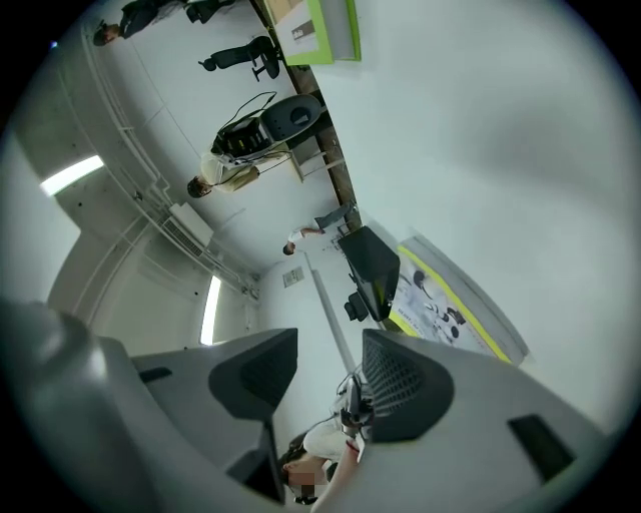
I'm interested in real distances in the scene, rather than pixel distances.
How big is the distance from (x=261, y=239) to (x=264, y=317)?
185.1cm

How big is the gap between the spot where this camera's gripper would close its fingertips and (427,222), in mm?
153

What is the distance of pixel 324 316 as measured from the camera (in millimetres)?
2874

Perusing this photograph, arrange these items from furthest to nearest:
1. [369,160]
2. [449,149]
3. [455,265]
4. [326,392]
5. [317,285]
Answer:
[317,285] → [326,392] → [369,160] → [455,265] → [449,149]

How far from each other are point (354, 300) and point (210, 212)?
336.5 cm

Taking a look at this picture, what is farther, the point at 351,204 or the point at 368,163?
the point at 351,204

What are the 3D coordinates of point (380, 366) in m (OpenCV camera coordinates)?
(0.031, 0.065, 0.077)

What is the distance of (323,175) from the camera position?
9.626 ft

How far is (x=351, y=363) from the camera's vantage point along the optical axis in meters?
2.252

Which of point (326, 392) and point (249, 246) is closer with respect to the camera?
point (326, 392)

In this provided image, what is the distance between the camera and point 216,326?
229.8 cm

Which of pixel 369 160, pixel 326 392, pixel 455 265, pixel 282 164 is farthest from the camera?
pixel 282 164

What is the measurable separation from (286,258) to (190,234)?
243.6 centimetres

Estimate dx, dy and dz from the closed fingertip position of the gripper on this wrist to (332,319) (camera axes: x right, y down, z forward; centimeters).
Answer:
(8.9, 114.9, 273.8)

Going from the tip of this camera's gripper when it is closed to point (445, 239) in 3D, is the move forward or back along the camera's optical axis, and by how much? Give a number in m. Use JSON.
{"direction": "forward", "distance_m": 0.024}

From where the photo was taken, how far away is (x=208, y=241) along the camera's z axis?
8.184 feet

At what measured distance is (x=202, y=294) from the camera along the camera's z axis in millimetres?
2371

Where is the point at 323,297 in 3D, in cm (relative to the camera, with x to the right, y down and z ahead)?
(-10.3, 84.5, 319.3)

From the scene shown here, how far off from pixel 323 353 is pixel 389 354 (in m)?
2.889

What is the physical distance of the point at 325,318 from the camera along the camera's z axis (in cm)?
284.4

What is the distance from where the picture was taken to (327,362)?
231.6 cm

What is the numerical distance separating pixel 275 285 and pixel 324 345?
1.988 metres

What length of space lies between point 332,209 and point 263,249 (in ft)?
6.571

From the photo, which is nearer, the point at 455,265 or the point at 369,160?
the point at 455,265

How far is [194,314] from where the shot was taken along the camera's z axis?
2.009 metres

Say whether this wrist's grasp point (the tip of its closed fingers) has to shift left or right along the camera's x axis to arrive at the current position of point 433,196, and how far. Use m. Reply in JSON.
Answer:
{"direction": "right", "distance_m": 0.106}

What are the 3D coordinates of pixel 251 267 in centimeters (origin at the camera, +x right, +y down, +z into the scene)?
(-211.6, 25.4, 394.7)
